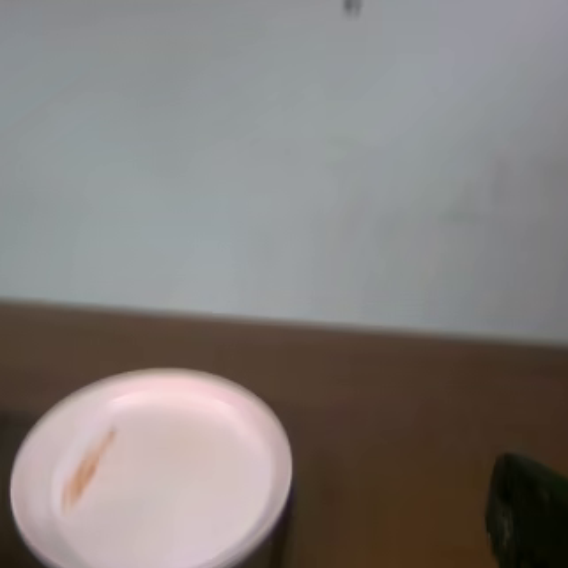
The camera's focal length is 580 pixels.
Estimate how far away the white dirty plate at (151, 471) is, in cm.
39.1
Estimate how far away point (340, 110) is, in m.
0.565
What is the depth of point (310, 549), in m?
0.356
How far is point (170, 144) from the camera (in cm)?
61.8
